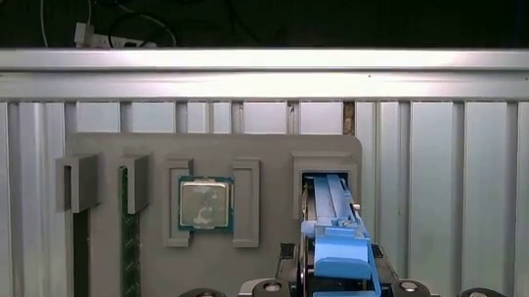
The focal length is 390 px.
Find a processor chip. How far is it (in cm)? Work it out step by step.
Location: (204, 203)
Endpoints: (178, 203), (232, 203)
Size in pixels = 232 - 178 = 54 px
Real size ≈ 3.6 cm
Distance from the camera = focal length × real size / size in pixels = 390 × 3.6 / 54 = 26.0 cm
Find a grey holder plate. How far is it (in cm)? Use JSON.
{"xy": [265, 153], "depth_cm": 26.8}
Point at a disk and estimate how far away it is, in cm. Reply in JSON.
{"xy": [337, 247], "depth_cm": 12.4}
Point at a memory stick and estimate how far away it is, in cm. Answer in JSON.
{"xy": [124, 243], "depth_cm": 25.0}
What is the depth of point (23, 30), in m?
1.096
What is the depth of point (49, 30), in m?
1.096
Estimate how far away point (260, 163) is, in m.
0.267
